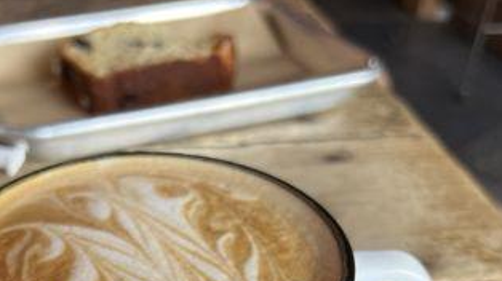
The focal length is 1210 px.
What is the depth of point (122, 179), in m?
0.38
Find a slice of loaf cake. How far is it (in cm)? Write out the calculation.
Location: (143, 66)
Opposite edges: (61, 71), (234, 61)
Apparent span = sqrt((234 - 61)**2 + (71 - 61)**2) = 173 px
Real span ~ 8.7 cm
Distance from the camera = focal length * real span / apparent span = 1210 * 8.7 / 173 = 60.8 cm
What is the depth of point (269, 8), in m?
0.68
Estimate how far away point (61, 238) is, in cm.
35.7
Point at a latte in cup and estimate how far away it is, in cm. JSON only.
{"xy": [143, 269], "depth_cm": 34.5}
